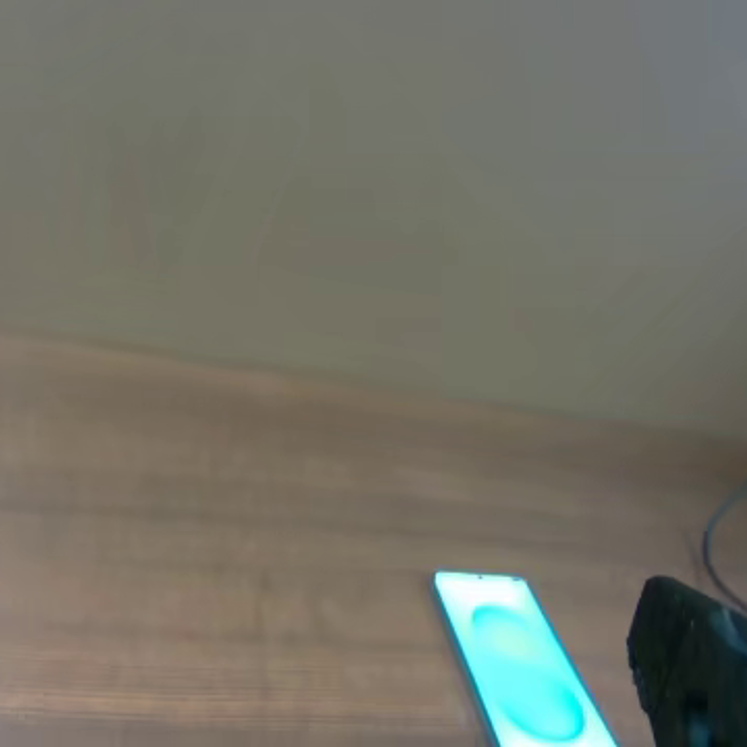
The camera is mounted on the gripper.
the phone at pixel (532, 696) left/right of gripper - Right
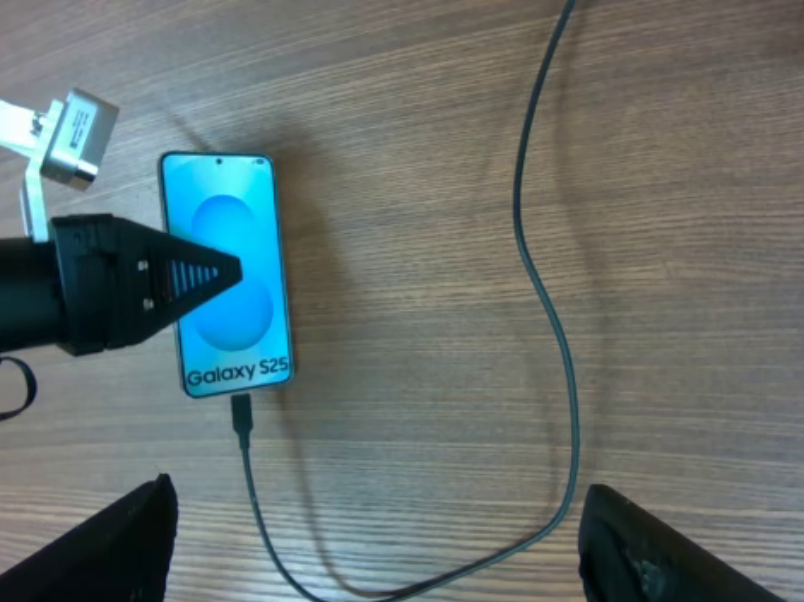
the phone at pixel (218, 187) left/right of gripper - Left
